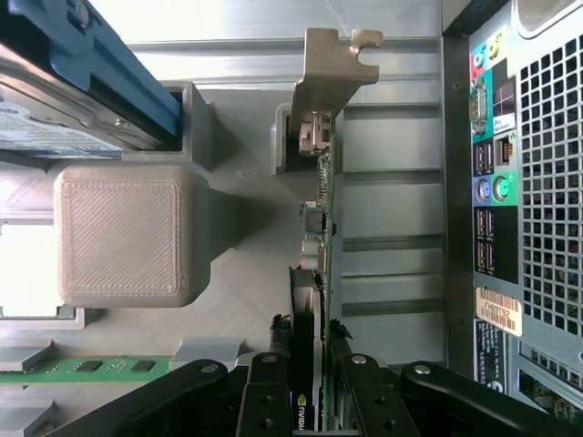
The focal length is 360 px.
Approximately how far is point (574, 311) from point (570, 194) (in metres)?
0.046

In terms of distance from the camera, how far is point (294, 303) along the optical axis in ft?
0.462

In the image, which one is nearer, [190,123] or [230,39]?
[190,123]

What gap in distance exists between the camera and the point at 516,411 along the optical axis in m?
0.081

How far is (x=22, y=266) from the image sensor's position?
0.191m

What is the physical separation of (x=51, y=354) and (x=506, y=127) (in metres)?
0.276

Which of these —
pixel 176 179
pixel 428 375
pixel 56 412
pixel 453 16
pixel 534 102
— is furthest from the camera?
pixel 56 412

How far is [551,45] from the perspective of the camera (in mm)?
144

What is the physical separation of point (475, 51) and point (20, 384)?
299 millimetres

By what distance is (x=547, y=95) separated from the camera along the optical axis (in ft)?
0.483

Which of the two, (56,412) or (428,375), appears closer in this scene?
(428,375)

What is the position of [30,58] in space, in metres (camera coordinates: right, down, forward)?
(-0.055, -0.034, 0.074)

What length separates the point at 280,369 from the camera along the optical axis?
0.322 feet

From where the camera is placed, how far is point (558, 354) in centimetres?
14.4

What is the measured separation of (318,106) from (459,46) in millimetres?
130

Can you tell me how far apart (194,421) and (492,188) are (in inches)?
6.83

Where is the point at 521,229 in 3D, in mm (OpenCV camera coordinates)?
(107, 3, 165)

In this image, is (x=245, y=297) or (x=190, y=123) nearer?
(x=190, y=123)

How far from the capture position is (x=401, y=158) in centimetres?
21.8

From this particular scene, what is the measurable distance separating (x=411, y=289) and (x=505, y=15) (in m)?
0.152

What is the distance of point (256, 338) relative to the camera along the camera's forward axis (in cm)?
21.5

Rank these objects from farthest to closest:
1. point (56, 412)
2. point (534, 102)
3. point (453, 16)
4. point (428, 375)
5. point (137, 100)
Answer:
point (56, 412)
point (453, 16)
point (534, 102)
point (137, 100)
point (428, 375)

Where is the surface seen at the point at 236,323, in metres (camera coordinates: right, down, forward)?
(-0.033, 0.060, 0.214)
